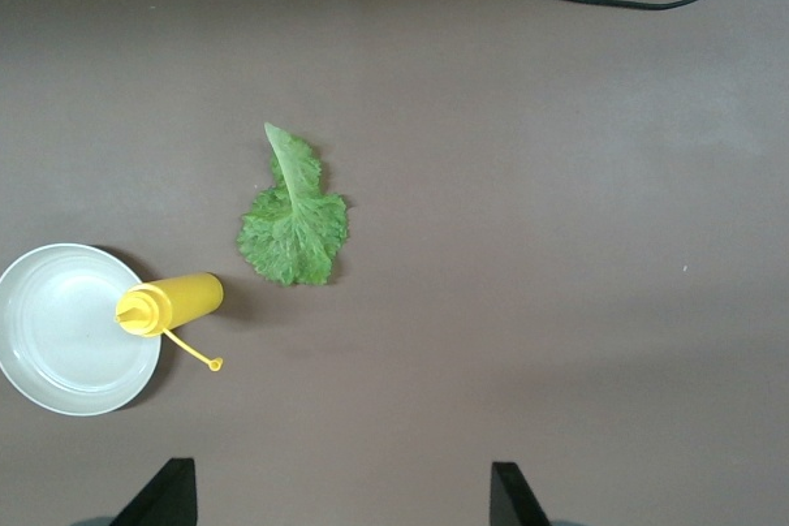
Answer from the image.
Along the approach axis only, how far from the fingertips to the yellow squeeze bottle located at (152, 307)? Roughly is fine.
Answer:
0.26 meters
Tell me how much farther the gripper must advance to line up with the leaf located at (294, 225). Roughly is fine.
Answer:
0.39 meters
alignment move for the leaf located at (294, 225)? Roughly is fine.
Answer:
left by 0.08 meters, up by 0.08 meters
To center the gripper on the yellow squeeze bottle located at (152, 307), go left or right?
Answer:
left
